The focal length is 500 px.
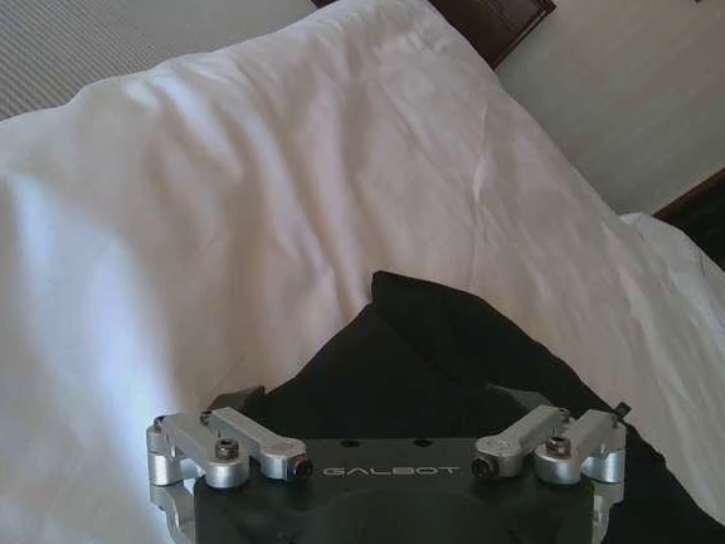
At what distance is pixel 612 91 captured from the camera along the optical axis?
3086 mm

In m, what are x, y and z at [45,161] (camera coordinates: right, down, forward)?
(-0.142, -0.049, 0.218)

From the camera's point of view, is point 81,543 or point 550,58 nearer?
point 81,543

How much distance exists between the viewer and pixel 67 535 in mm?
140

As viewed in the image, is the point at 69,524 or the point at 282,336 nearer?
the point at 69,524

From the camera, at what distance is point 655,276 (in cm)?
108.9

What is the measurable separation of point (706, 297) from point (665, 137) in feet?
7.769

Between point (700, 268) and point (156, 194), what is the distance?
1.572 meters

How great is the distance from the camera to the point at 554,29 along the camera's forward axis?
117.02 inches

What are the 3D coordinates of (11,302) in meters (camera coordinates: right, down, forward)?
(-0.124, 0.011, 0.171)

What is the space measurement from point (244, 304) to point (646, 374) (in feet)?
1.977

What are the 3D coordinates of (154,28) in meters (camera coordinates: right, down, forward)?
(-0.295, -0.345, 0.697)

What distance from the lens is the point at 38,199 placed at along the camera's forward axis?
0.201 m

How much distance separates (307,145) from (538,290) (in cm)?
31.2

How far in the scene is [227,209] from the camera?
27.6 cm

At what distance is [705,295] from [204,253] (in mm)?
1383

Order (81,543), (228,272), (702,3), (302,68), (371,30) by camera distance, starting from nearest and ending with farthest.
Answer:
(81,543), (228,272), (302,68), (371,30), (702,3)

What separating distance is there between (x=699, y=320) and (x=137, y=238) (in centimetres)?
132.5

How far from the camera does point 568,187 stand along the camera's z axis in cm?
102.4

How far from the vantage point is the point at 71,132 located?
0.243 metres

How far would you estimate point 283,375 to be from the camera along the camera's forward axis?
0.238 metres

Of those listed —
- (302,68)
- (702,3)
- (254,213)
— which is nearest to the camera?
(254,213)

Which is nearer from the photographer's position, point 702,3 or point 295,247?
point 295,247
